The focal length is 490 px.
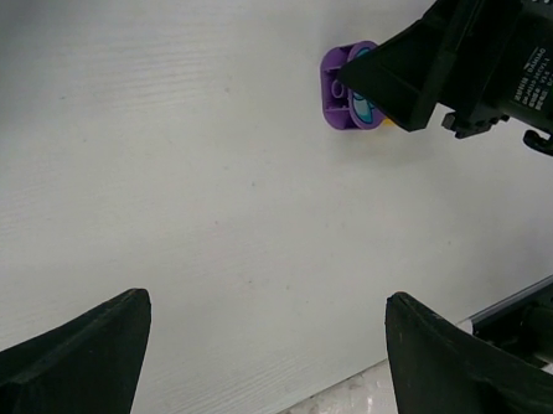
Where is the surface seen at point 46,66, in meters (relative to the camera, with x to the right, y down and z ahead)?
(-0.128, -0.078, 0.277)

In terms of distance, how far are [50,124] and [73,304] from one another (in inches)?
4.27

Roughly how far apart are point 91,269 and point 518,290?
1.575ft

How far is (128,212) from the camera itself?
0.309 m

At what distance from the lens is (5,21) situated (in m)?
0.264

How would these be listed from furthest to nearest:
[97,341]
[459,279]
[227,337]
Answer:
[459,279], [227,337], [97,341]

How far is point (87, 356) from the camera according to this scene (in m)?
0.102

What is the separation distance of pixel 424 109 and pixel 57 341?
25.1 cm

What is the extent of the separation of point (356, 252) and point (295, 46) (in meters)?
0.173

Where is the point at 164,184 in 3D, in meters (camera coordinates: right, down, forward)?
(-0.073, -0.015, 0.320)

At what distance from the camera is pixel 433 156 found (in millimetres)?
451

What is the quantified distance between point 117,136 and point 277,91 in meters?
0.119

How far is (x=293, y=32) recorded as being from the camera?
35.8 cm

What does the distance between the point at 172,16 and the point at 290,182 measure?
0.456 ft

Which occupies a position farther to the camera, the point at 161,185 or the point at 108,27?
the point at 161,185

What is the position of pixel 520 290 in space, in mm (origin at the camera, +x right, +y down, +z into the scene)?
(288, 99, 560)

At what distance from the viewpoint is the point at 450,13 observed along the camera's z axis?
0.899 ft

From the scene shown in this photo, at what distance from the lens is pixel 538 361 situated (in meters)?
0.549

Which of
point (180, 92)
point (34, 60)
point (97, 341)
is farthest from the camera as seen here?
point (180, 92)

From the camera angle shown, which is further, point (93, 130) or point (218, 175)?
point (218, 175)

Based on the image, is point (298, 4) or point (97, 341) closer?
point (97, 341)

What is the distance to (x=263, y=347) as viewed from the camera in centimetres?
37.6

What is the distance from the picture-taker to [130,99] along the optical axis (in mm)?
303
